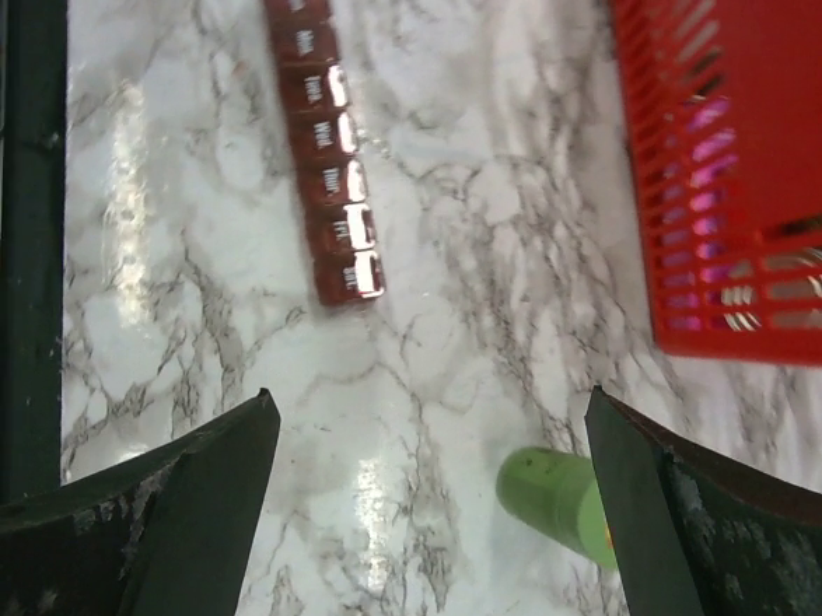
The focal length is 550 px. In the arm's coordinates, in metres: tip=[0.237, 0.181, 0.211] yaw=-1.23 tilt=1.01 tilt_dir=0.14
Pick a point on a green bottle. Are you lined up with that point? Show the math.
Green bottle: at (546, 486)
Spot straight below the gripper: (344, 405)
Offset right in the picture ≈ 0.098 m
Offset up in the picture ≈ -0.043 m
Picture right, in the arm's axes = (cos(yaw), sin(yaw)) = (cos(-1.23), sin(-1.23)) = (0.334, -0.942)
Picture up, in the arm's axes = (-sin(yaw), cos(yaw)) = (0.942, 0.334)
Move = offset right × picture right + offset up × picture up = 0.098 × (0.334, -0.942) + (-0.043) × (0.942, 0.334) = (-0.008, -0.107) m
Target = tip + move = (0.237, 0.181) + (-0.008, -0.107) = (0.229, 0.074) m
Distance to move = √((-0.008)² + (-0.107)²) = 0.107 m
Lined up (within 0.02 m)? 0.107 ≥ 0.02, so no
